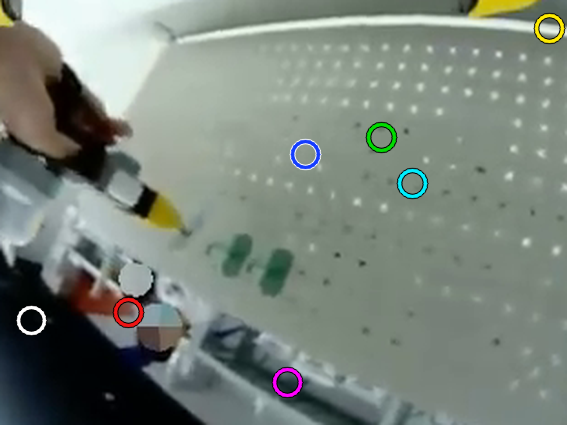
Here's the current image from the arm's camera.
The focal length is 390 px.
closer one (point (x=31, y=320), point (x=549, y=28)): point (x=549, y=28)
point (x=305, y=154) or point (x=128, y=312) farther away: point (x=128, y=312)
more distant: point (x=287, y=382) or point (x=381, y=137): point (x=287, y=382)
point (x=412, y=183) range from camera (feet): 1
